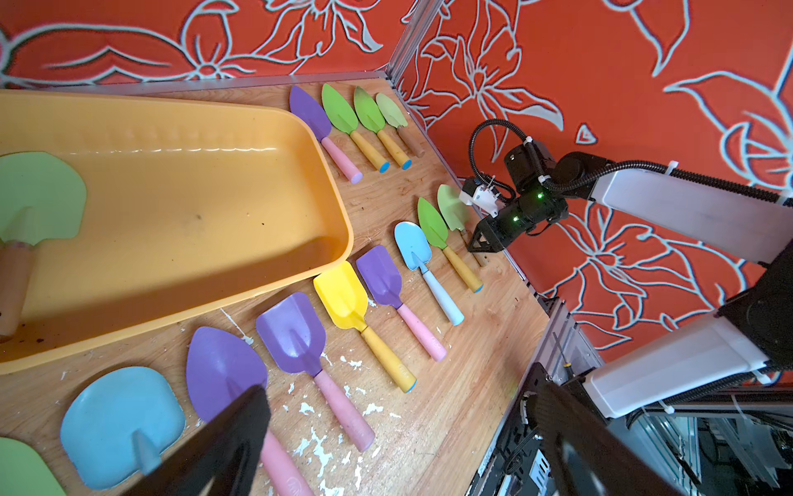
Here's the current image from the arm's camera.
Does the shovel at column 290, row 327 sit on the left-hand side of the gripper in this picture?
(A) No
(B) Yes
B
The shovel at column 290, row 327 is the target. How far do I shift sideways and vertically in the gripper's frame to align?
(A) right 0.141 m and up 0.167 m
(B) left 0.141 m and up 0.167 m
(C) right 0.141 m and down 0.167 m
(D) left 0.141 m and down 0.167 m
D
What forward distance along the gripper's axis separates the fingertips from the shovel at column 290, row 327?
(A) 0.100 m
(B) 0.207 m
B
